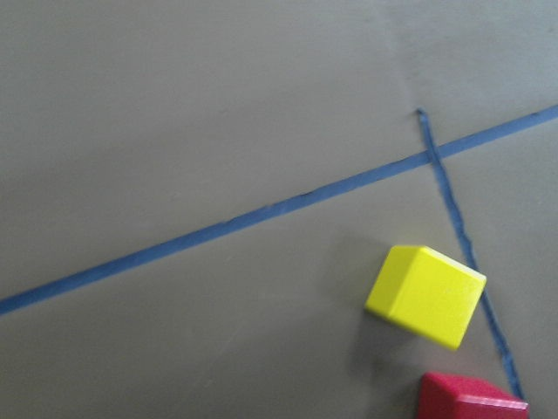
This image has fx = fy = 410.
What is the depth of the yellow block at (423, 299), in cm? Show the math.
Real size ≈ 5.0 cm
Edges: (410, 329), (444, 255)
Size in pixels = √((444 - 410)² + (329 - 255)²) = 81 px
Distance = focal length × real size / size in pixels = 410 × 5.0 / 81 = 25.3 cm
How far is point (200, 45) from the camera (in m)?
0.29
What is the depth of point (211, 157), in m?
0.29
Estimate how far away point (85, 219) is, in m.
0.28
